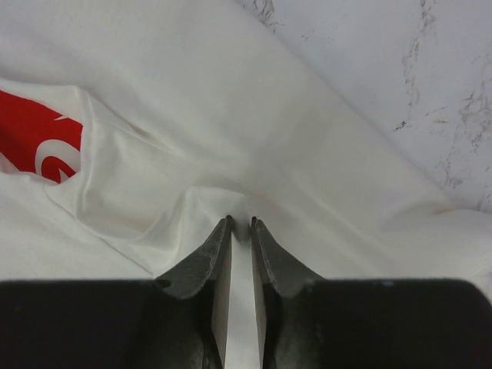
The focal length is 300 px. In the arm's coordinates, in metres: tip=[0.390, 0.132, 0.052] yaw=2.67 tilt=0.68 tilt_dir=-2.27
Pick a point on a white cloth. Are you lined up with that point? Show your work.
White cloth: pixel (209, 124)
Spot straight below the gripper: (235, 217)
Error right in the picture ≈ -0.012 m
Error up in the picture ≈ 0.049 m
Picture right, in the arm's axes = (cos(yaw), sin(yaw)) = (cos(2.67), sin(2.67)) = (-0.891, 0.454)
Picture up, in the arm's axes = (-sin(yaw), cos(yaw)) = (-0.454, -0.891)
Move = error right · picture right + error up · picture up = -0.012 · (-0.891, 0.454) + 0.049 · (-0.454, -0.891) = (-0.012, -0.049) m
Goal = tip + move = (0.390, 0.132) + (-0.012, -0.049) = (0.378, 0.083) m
Distance to move = √((-0.012)² + (-0.049)²) = 0.050 m
Lined up (within 0.02 m)? 0.050 ≥ 0.02, so no
